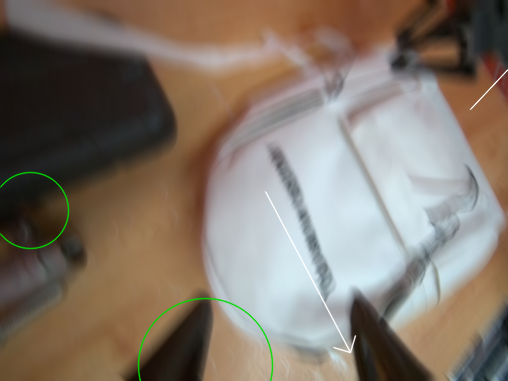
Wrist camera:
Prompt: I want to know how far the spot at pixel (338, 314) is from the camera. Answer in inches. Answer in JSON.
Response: {"result_in": 8.9}

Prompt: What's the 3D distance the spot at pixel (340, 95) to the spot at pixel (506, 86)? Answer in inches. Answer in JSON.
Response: {"result_in": 20.6}

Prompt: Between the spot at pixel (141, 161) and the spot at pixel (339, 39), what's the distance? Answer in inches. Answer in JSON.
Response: {"result_in": 14.5}

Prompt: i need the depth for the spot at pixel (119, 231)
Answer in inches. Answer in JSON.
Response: {"result_in": 10.4}

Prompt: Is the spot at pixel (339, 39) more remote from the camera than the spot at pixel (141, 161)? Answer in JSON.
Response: {"result": true}

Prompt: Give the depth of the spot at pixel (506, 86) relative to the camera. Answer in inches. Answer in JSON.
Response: {"result_in": 17.5}

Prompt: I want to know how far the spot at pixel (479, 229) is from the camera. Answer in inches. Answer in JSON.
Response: {"result_in": 10.9}

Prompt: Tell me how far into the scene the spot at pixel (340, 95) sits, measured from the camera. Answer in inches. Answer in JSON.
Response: {"result_in": 11.5}

